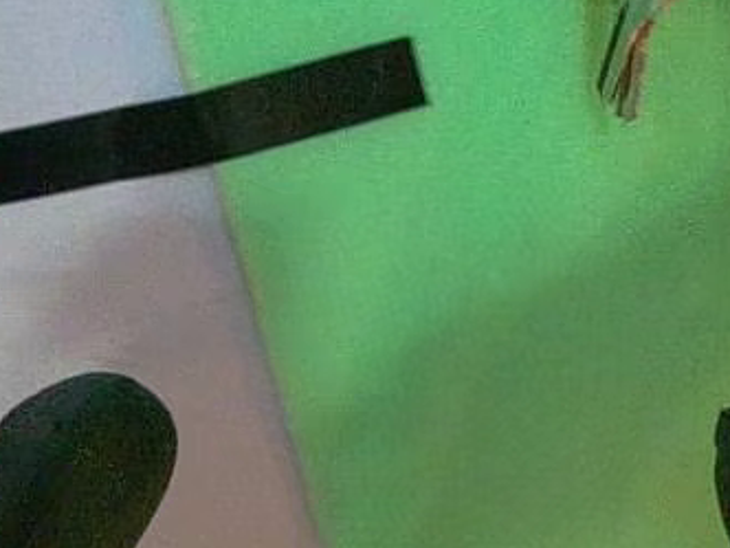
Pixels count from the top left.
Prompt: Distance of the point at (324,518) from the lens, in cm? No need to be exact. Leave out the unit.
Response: 26

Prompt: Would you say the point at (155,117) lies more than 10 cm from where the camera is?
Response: yes

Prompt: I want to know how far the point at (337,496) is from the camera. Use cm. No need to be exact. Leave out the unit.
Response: 26

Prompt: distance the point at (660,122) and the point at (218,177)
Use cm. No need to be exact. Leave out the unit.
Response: 10

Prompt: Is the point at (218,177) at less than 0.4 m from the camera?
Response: yes

